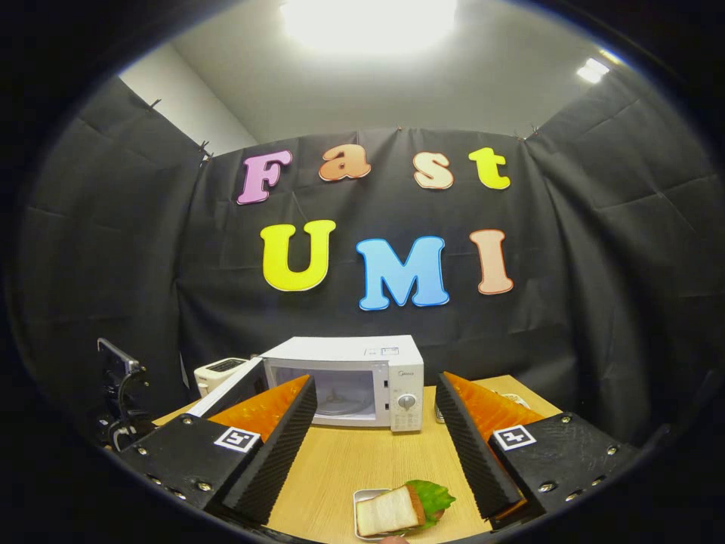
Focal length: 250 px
Question: What's the camera's distance to the point at (475, 250)? Give it in inches. Tell me briefly.
Answer: Looks like 35.3in.

Question: Quick sanity check: the point at (488, 141) more than 91in out from the camera?
Answer: no

Question: I need to know: is the point at (491, 202) over 20in from the camera?
Answer: yes

Question: Could you estimate how far the point at (263, 177) is from the camera? Give it in inches. Tell me briefly.
Answer: 39.7in.

Question: In three-dimensional space, how far apart are the point at (491, 202) and the point at (475, 250)? Give it in inches. Tell me briefly.
Answer: approx 10.9in

